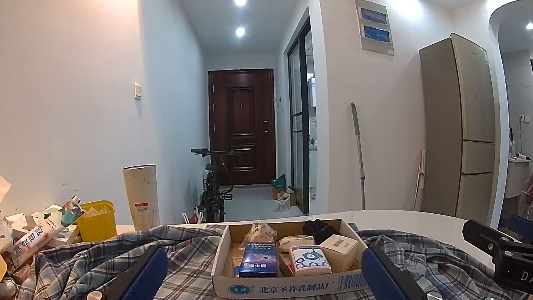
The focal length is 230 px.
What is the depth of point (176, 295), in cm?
29.4
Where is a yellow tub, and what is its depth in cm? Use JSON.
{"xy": [95, 221], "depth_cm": 38.8}
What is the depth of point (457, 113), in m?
1.24
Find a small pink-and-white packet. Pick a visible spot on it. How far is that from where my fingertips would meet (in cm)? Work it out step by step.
Where the fingertips would meet: at (264, 239), depth ≈ 13.1 cm
Small pink-and-white packet: at (308, 260), depth ≈ 30.6 cm
Ahead = object depth − fingertip depth = 30.6 − 13.1 = 17.5 cm
Right of the fingertips ≈ 6.1 cm
Down from the fingertips ≈ 7.7 cm
Distance = √(ahead² + right² + down²) = √(17.5² + 6.1² + 7.7²) = 20.1 cm
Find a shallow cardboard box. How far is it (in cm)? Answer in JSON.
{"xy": [288, 285], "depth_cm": 28.7}
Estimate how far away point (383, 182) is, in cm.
168.9
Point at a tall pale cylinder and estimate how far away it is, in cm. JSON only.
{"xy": [141, 198], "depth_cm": 47.4}
